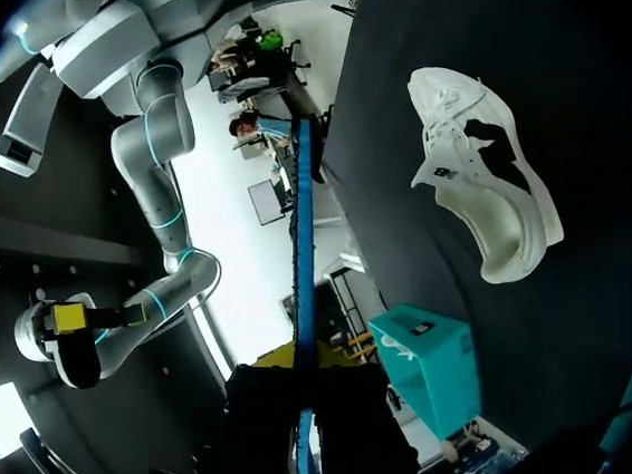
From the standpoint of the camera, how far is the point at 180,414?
2.113m

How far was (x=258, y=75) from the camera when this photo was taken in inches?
87.22

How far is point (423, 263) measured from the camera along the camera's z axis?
1.746ft

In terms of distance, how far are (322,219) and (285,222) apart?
0.647 m

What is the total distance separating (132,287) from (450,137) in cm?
363.2

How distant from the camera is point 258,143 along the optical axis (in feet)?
10.670

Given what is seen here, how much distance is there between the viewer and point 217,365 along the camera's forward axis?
262.8cm

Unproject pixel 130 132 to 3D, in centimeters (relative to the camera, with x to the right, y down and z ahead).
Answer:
(-35.9, -21.5, 32.1)

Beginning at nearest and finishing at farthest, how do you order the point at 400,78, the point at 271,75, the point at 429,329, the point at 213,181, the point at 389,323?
the point at 400,78, the point at 429,329, the point at 389,323, the point at 271,75, the point at 213,181

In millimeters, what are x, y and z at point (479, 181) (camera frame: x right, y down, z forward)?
(151, -54, 175)

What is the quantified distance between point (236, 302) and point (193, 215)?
146.6 centimetres

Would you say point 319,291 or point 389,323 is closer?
point 389,323

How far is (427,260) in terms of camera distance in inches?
20.21

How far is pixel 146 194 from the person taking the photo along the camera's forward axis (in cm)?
41.9

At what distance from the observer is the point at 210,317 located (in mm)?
3074

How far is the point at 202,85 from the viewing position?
3499 mm

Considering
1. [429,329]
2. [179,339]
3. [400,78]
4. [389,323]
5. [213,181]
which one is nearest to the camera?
[400,78]

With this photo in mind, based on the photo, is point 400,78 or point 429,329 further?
point 429,329

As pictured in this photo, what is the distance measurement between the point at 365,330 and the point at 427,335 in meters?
2.960

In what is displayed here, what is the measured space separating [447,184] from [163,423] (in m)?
3.353

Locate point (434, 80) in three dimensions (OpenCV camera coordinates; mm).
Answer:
(147, -194, 216)

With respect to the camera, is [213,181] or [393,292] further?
[213,181]

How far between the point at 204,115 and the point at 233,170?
133.5cm
